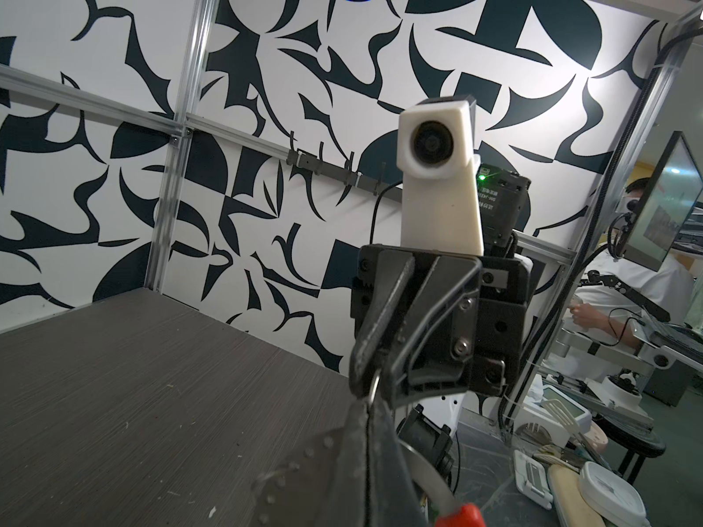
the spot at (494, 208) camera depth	8.5 inches
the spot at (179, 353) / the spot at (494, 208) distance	26.8 inches
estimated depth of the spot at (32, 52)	19.4 inches
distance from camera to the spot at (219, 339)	29.0 inches
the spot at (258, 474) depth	18.4 inches
